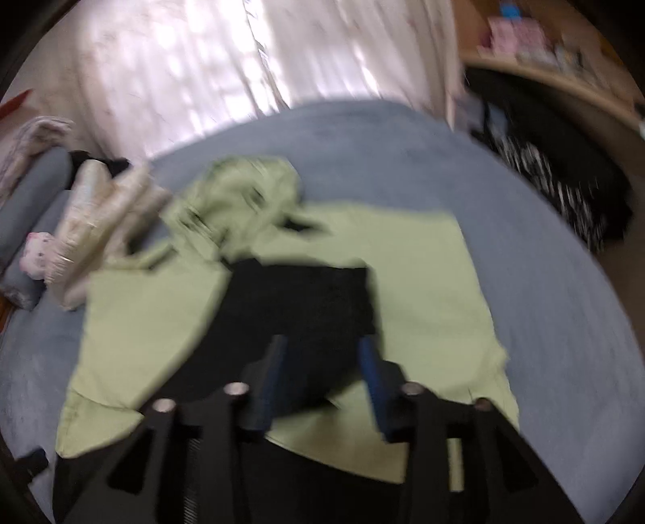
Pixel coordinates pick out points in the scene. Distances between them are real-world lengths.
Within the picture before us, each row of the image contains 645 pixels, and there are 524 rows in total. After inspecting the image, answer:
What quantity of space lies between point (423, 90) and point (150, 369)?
1273mm

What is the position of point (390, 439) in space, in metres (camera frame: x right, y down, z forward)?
(0.021, 0.052, 0.064)

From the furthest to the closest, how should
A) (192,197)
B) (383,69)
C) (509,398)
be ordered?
(383,69), (192,197), (509,398)

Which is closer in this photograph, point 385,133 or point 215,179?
point 215,179

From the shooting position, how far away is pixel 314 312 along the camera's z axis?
23.3 cm

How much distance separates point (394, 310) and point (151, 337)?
0.295 m

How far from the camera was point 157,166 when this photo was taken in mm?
788

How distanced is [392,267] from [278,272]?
0.415 feet

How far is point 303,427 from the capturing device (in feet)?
0.566

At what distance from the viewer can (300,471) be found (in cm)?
14.6

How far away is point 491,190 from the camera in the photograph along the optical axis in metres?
0.336

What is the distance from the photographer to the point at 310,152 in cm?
51.0

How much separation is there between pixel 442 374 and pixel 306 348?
12.0cm

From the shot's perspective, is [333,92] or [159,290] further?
[333,92]

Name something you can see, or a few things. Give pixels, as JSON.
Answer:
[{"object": "blue bolster", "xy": [36, 190]}]

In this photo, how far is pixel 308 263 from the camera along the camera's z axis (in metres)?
0.285

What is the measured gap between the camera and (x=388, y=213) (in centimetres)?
33.2

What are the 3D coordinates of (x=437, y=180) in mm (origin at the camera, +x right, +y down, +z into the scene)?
(199, -168, 374)
